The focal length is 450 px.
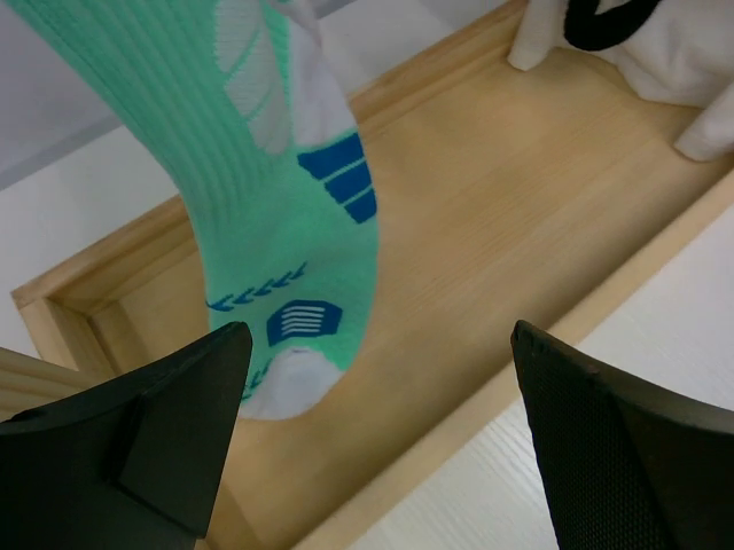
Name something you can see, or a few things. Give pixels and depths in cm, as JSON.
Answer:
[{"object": "mint-teal sock", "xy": [288, 229], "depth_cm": 17.4}]

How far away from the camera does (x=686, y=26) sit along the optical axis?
340 mm

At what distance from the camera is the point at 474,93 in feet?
1.294

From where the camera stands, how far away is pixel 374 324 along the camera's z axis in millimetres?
313

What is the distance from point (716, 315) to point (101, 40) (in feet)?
1.273

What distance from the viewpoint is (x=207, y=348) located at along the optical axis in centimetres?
11.9

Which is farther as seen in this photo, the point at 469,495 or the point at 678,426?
the point at 469,495

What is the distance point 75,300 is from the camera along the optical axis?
0.950ft

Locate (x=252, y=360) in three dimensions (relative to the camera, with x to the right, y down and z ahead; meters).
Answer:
(-0.063, 0.044, 0.233)

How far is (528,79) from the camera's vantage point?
0.401 metres

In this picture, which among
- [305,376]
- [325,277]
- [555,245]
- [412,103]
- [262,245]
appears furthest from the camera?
[412,103]

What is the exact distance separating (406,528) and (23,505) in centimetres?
24.9

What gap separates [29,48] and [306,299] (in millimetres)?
304

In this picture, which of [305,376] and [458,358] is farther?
[458,358]

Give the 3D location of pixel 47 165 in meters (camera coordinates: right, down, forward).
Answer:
(-0.276, -0.093, 0.375)

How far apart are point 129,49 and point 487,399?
22.6cm

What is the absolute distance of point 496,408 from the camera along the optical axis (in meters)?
0.248

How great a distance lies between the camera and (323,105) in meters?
0.175
